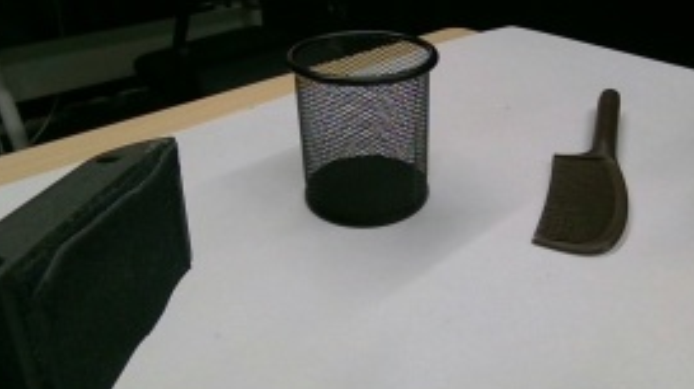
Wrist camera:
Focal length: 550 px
Which way should the comb slide to get closer to the centre of the photo, right or left?
Answer: Left.
Ranking the objects by how close they appear to the image's bottom edge, closest first, does the cup rank above the comb?
Answer: No.
If the hand sits mid-frame, which side of it, right or left, has more room to spare because of the comb?
Answer: Left.
